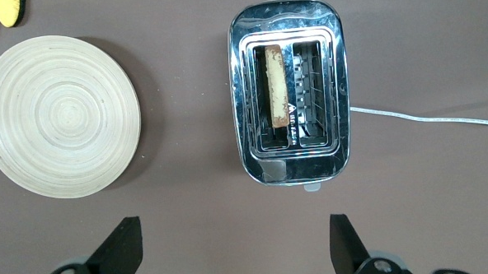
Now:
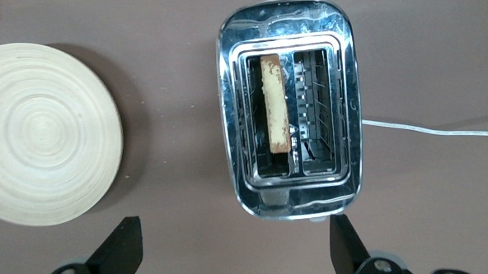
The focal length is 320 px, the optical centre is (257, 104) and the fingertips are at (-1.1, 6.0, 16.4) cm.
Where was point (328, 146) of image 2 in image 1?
[322, 126]
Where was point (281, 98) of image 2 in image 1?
[282, 79]
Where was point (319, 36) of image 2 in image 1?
[314, 30]
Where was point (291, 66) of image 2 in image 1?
[290, 54]
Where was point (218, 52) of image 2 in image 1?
[229, 43]
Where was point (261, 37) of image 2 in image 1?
[266, 30]
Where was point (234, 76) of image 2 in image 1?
[242, 62]
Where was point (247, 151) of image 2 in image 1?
[253, 127]
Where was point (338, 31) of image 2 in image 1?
[330, 26]
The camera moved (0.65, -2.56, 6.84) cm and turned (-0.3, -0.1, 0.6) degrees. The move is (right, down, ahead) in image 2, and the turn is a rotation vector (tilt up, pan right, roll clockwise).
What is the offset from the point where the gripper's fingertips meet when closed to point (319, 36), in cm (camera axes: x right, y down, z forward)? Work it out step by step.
In image 1: (314, 30)
Lens distortion: small
With the camera's turn undone = (314, 30) rotated by (0.3, 0.1, -0.6) degrees = (314, 28)
Parallax in y = 28 − 36 = -8 px, too small to triangulate
Depth by eye ≈ 33.9 cm
Right of the camera = (x − centre x) × depth ÷ focal length = (319 − 257) × 33.9 ÷ 320 = 6.6 cm
Down from the camera = (y − centre y) × depth ÷ focal length = (36 − 104) × 33.9 ÷ 320 = -7.2 cm
Offset = (right, down, depth) − fingertips = (6.6, -7.2, 33.9) − (-1.1, 6.0, 16.4) = (7.7, -13.2, 17.5) cm
Between the fingers? no
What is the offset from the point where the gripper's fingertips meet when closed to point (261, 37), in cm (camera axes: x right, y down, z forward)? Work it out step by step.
In image 1: (266, 30)
Lens distortion: small
With the camera's turn undone = (266, 30) rotated by (0.3, 0.1, -0.6) degrees = (266, 28)
Parallax in y = 28 − 37 = -9 px, too small to triangulate
Depth by eye ≈ 34.0 cm
Right of the camera = (x − centre x) × depth ÷ focal length = (261 − 257) × 34.0 ÷ 320 = 0.4 cm
Down from the camera = (y − centre y) × depth ÷ focal length = (37 − 104) × 34.0 ÷ 320 = -7.1 cm
Offset = (right, down, depth) − fingertips = (0.4, -7.1, 34.0) − (-1.1, 6.0, 16.4) = (1.5, -13.1, 17.6) cm
Between the fingers? no
